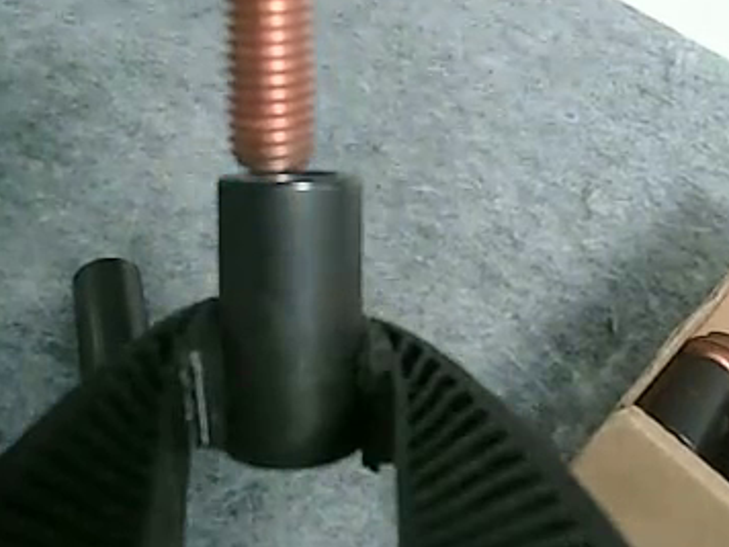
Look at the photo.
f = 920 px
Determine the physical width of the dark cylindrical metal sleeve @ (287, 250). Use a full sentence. From the image, the width of the dark cylindrical metal sleeve @ (287, 250) is estimated at 17 mm.
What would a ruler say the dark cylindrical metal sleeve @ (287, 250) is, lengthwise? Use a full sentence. Along its longest axis, the dark cylindrical metal sleeve @ (287, 250) measures 34 mm.
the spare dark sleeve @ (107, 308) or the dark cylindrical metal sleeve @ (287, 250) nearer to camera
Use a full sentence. Measured from the camera, the closer of the spare dark sleeve @ (107, 308) and the dark cylindrical metal sleeve @ (287, 250) is the dark cylindrical metal sleeve.
